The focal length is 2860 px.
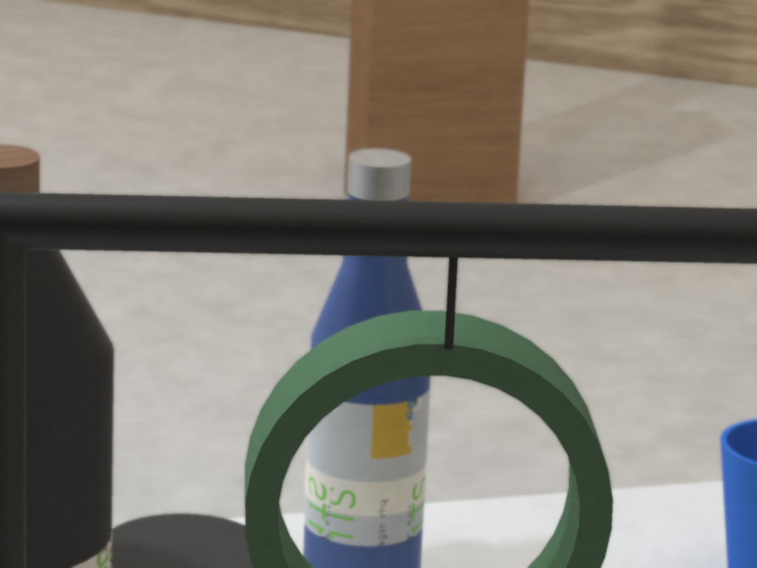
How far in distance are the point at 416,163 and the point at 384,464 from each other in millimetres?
2626

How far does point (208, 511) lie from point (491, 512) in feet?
5.017

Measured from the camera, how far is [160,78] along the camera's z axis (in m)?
4.661

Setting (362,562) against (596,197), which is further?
(596,197)

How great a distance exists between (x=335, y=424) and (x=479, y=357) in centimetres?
69.4

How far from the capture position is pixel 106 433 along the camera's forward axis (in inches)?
43.85

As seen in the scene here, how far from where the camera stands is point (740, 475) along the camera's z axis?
4.741ft

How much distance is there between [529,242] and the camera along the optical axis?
2.263 feet

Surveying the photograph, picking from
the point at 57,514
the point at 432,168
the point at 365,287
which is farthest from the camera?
the point at 432,168

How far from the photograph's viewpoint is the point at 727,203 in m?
4.158

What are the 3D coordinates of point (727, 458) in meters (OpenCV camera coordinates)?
(0.177, 0.089, 1.453)

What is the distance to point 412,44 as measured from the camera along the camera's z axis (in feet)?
12.965

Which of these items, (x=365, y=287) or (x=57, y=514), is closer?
(x=57, y=514)

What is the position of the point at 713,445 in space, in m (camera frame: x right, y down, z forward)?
(0.384, 0.186, 3.292)

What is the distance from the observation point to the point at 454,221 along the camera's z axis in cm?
68.8

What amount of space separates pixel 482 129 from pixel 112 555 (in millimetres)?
2863

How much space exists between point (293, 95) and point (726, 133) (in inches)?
27.29

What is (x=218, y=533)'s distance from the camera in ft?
3.987

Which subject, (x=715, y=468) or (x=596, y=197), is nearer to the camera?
(x=715, y=468)

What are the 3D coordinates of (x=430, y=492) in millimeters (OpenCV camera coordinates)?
(57, 228, 3133)

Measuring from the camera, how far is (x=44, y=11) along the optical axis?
16.522 feet

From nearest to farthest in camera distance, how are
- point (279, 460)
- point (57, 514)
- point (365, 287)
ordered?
point (279, 460), point (57, 514), point (365, 287)

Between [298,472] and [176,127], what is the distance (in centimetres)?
132.9
